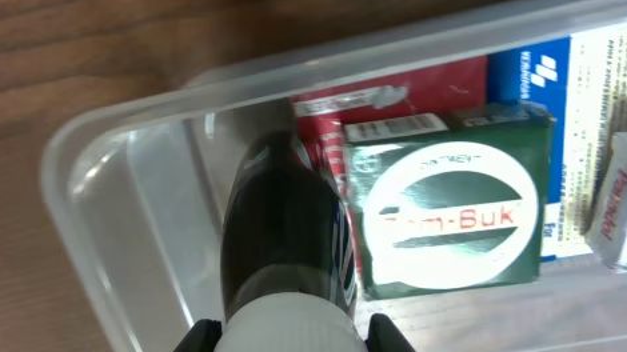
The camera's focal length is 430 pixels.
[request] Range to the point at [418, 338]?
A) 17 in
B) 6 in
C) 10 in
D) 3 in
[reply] C
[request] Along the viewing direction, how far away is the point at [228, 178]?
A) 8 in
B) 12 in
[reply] A
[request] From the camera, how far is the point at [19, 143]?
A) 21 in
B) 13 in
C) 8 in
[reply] C
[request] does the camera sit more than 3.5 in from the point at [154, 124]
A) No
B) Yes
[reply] B
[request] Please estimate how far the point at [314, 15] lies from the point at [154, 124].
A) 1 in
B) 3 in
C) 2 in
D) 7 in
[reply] B
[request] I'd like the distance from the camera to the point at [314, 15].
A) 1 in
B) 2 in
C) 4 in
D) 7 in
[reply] D
